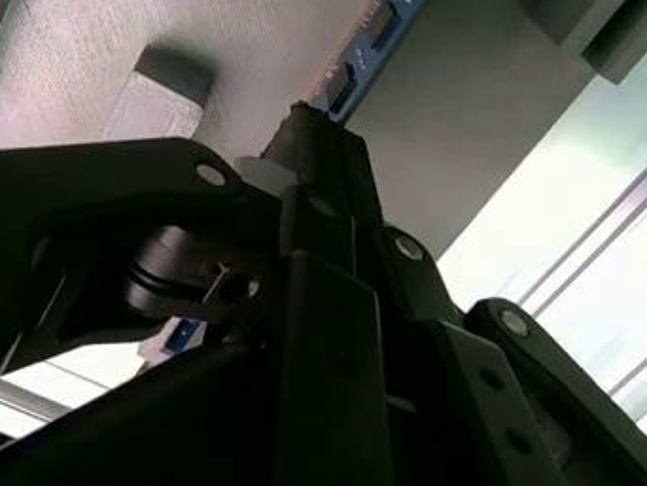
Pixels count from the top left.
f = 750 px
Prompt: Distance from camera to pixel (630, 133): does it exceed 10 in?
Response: no

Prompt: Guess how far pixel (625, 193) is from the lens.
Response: Somewhere near 7.7 in.

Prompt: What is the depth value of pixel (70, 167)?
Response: Close to 3.9 in.

